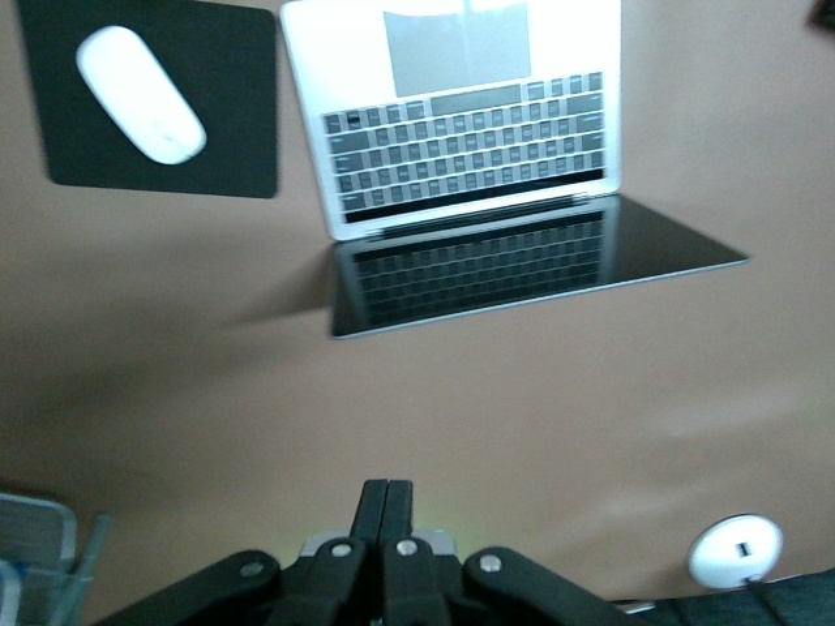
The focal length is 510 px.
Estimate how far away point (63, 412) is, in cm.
54.4
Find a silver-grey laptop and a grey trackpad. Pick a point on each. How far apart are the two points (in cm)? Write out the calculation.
Silver-grey laptop: pixel (450, 110), depth: about 47.9 cm
Grey trackpad: pixel (467, 48), depth: about 46.1 cm
Difference in the image plane: about 5.1 cm
Depth difference = 47.9 - 46.1 = 1.8 cm
Distance = sqrt(difference in the image plane^2 + depth difference^2) = sqrt(5.1^2 + 1.8^2) = 5.4 cm
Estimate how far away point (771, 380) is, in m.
0.66
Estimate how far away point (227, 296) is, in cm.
52.2
